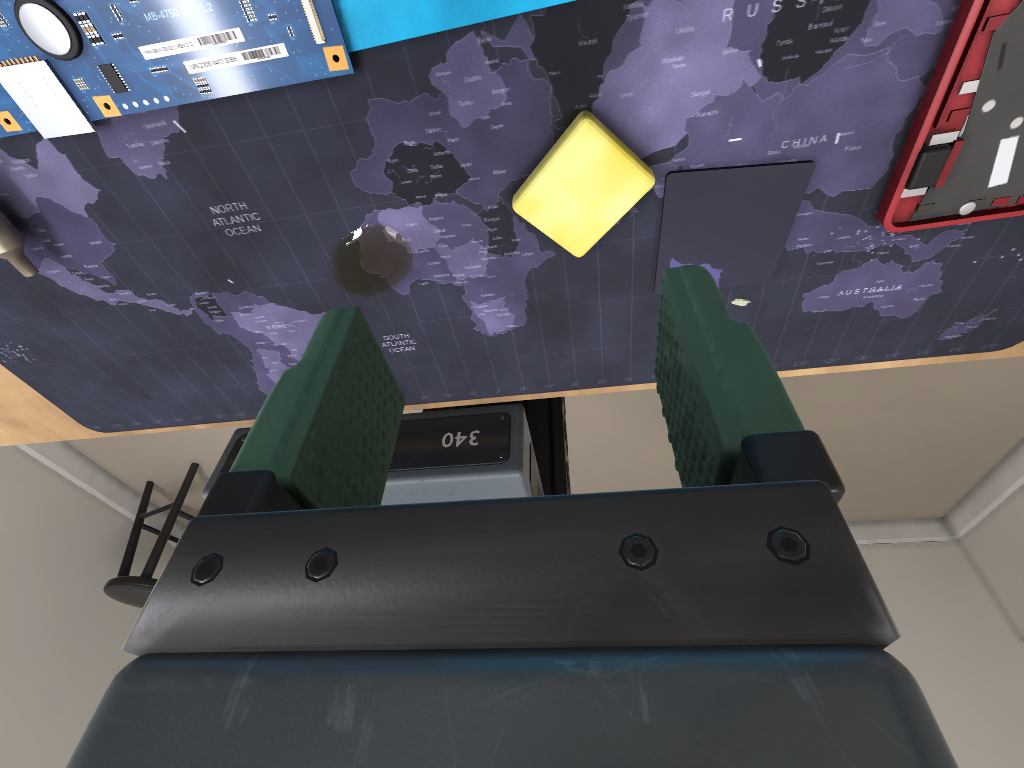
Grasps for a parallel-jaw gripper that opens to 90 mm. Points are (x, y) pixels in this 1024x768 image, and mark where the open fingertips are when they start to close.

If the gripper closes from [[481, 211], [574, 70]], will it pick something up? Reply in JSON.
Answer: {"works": false, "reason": "misses"}

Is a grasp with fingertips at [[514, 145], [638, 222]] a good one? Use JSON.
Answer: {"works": true}

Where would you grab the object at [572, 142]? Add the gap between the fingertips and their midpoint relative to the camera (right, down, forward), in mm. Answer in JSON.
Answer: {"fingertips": [[528, 141], [626, 224]], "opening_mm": 76, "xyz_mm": [39, -112, 268]}

